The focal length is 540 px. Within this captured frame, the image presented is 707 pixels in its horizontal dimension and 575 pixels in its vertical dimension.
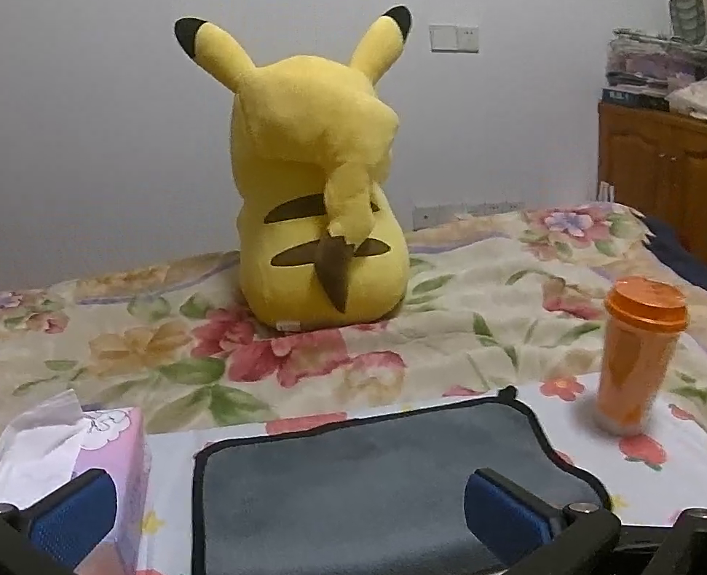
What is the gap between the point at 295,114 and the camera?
0.61 meters

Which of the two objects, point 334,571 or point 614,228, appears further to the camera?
point 614,228

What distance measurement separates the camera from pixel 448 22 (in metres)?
1.60

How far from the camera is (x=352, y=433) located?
0.47 m

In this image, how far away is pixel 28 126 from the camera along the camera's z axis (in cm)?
138.9

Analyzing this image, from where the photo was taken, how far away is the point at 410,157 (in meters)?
1.74

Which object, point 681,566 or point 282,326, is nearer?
point 681,566

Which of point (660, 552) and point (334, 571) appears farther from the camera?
point (334, 571)

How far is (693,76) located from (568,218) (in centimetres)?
101.8

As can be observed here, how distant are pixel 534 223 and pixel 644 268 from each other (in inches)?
9.89

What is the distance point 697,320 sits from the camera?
70.8cm

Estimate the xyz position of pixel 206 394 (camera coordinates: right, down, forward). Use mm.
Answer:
(-164, 118, 582)

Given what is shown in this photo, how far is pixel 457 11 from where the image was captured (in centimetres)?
159.5

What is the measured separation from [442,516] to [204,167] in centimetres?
143.4

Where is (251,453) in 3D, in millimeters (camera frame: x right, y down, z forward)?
(-86, 140, 439)

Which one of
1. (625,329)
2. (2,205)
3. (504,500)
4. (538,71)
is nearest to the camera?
(504,500)

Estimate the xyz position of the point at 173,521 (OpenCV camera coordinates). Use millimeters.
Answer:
(-137, 179, 373)

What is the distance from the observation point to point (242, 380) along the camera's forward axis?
1.997 ft

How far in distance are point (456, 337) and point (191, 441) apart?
1.187 ft

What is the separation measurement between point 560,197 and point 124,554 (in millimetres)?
1932

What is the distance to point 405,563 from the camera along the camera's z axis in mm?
314

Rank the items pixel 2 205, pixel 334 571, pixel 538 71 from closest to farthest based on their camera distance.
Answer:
pixel 334 571 < pixel 2 205 < pixel 538 71

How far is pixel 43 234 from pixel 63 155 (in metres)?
0.27
